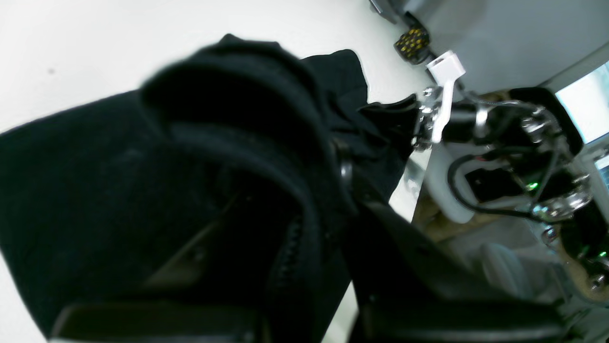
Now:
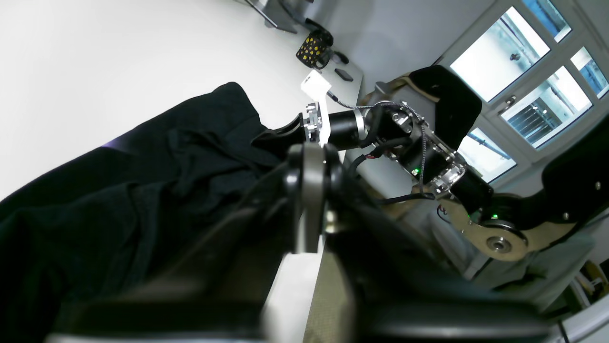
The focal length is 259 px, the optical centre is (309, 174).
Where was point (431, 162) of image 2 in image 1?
[555, 180]
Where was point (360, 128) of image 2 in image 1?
[480, 125]
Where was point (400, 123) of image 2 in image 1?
[530, 130]
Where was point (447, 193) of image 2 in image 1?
[565, 219]
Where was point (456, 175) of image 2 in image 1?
[580, 202]
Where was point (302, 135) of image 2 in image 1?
[413, 117]
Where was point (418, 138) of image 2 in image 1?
[546, 152]
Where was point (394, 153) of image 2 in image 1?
[509, 160]
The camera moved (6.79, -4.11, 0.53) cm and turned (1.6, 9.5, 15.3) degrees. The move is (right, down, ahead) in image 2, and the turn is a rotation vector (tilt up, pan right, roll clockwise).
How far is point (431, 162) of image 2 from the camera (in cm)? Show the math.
Match in image 1: (555, 180)
Lens distortion: small
With the camera's turn undone = (555, 180) rotated by (-1.6, -9.5, -15.3) degrees = (479, 134)
Parallax in x = 479 − 431 = 48 px
Pixels from centre = 479 − 309 = 170 px
Depth = (focal length × move right − pixels from centre × move ahead) ÷ parallax = (259 × 6.79 − 170 × 0.53) ÷ 48 = (1758.61 − 90.1) ÷ 48 = 1668.51 ÷ 48 = 34.8 cm
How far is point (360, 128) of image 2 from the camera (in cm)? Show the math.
Match in image 1: (480, 125)
Lens distortion: small
With the camera's turn undone = (480, 125) rotated by (-1.6, -9.5, -15.3) degrees = (408, 102)
Parallax in x = 408 − 360 = 48 px
Pixels from centre = 408 − 309 = 99 px
Depth = (focal length × move right − pixels from centre × move ahead) ÷ parallax = (259 × 6.79 − 99 × 0.53) ÷ 48 = (1758.61 − 52.47) ÷ 48 = 1706.14 ÷ 48 = 35.5 cm
